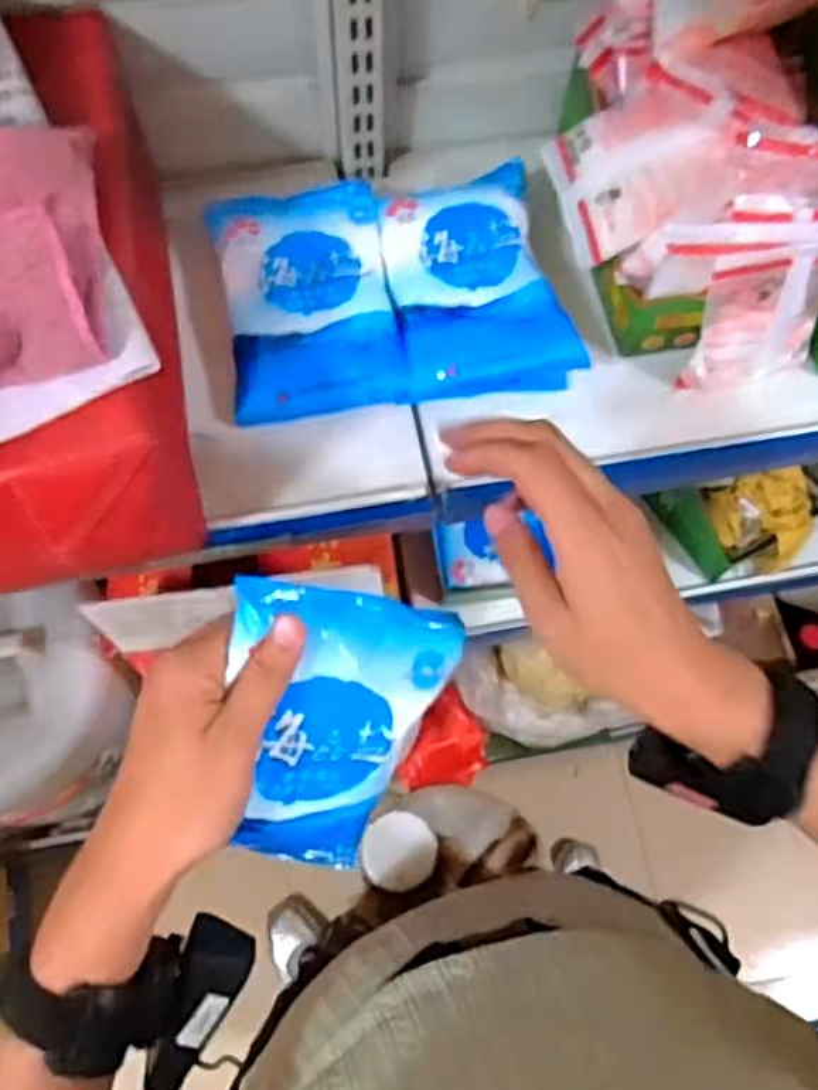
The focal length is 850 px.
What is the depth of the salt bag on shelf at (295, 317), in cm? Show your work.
Endpoints: (293, 194), (328, 415)
Real size ≈ 15.2 cm
Size in the image = √((328 − 293)² + (415 − 194)²) = 224 px
Depth = focal length × real size / size in the image = 850 × 15.2 / 224 = 57.7 cm
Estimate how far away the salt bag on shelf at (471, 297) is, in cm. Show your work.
Endpoints: (497, 166), (559, 390)
Real size ≈ 15.8 cm
Size in the image = √((559 − 497)² + (390 − 166)²) = 232 px
Depth = focal length × real size / size in the image = 850 × 15.8 / 232 = 57.9 cm
